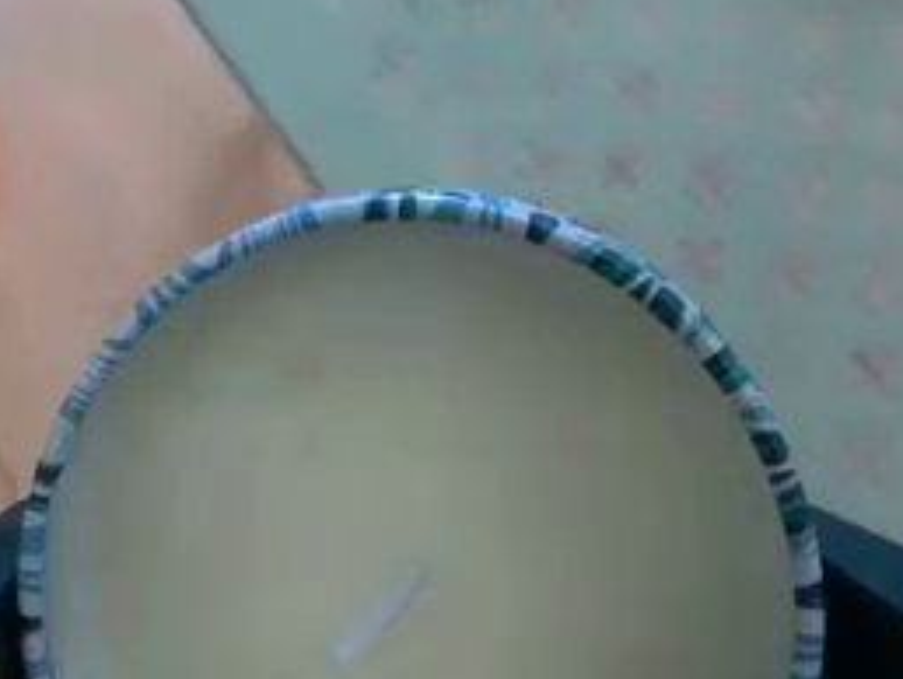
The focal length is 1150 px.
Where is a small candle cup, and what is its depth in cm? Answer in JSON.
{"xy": [656, 656], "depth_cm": 8.5}
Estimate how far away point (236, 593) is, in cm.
8.9
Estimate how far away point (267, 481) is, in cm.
8.9
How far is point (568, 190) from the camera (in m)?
0.153
